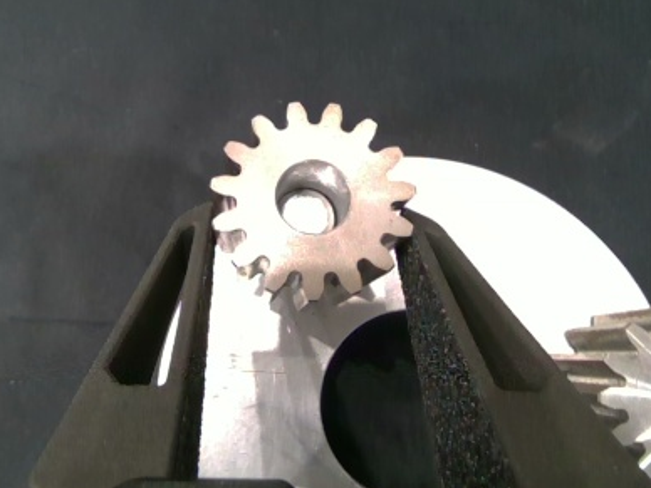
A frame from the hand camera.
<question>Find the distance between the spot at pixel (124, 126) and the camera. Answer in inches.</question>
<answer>Its depth is about 6.4 inches.</answer>
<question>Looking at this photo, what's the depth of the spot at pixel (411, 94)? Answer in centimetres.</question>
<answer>It's roughly 17.2 centimetres from the lens.</answer>
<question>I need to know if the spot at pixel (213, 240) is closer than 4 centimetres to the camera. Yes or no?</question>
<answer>No</answer>
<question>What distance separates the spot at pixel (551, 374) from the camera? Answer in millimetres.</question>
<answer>It's about 83 millimetres away.</answer>
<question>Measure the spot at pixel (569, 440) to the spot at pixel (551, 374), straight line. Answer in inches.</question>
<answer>About 0.4 inches, straight-line.</answer>
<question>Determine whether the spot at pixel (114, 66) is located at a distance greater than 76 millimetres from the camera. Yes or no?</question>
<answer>Yes</answer>
